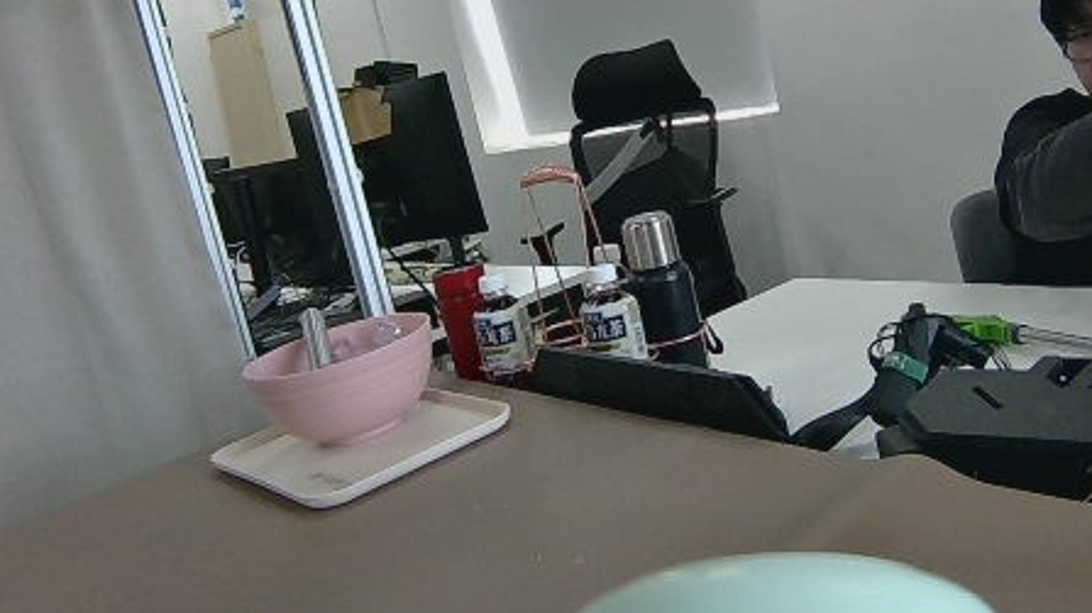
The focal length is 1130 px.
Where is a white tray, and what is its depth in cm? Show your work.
Pixel: (318, 475)
Edges: (249, 480), (507, 415)
Size in pixels = sqrt((507 - 249)^2 + (480 - 415)^2) = 266 px
Real size ≈ 25.7 cm
Distance from the camera = focal length * real size / size in pixels = 1130 * 25.7 / 266 = 109.2 cm
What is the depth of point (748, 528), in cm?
77.1
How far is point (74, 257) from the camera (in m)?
1.720
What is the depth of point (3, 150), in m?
1.672
